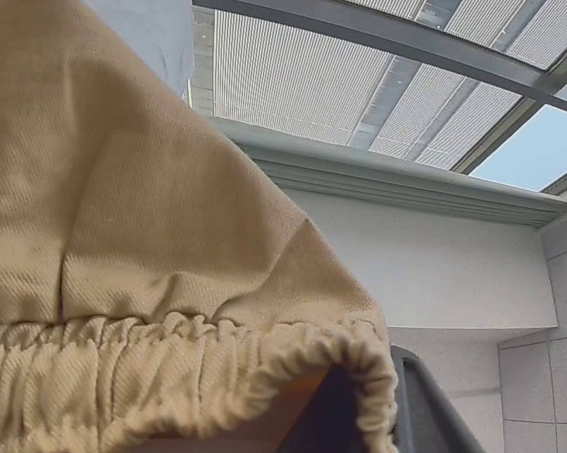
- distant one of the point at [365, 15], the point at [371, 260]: the point at [371, 260]
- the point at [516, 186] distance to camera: 2.2 m
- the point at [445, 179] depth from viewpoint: 1.9 m
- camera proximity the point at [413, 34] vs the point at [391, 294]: the point at [413, 34]
